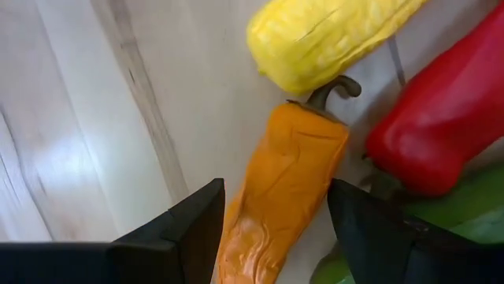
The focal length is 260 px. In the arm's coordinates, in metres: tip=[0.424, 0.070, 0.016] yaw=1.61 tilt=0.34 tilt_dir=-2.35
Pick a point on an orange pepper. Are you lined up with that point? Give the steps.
Orange pepper: at (283, 189)
Where the gripper would land: (277, 188)
Error right in the picture ~ 0.003 m
Error up in the picture ~ 0.001 m
Picture right, in the arm's axes = (cos(yaw), sin(yaw)) = (cos(1.61), sin(1.61)) = (-0.039, 0.999)
Picture up, in the arm's axes = (-sin(yaw), cos(yaw)) = (-0.999, -0.039)
Move = error right * picture right + error up * picture up = 0.003 * (-0.039, 0.999) + 0.001 * (-0.999, -0.039) = (-0.001, 0.003) m
Target = tip + move = (0.424, 0.070) + (-0.001, 0.003) = (0.423, 0.073) m
Length of the move = sqrt((-0.001)**2 + 0.003**2) = 0.003 m
Lined up (within 0.02 m)? 0.003 < 0.02, so yes
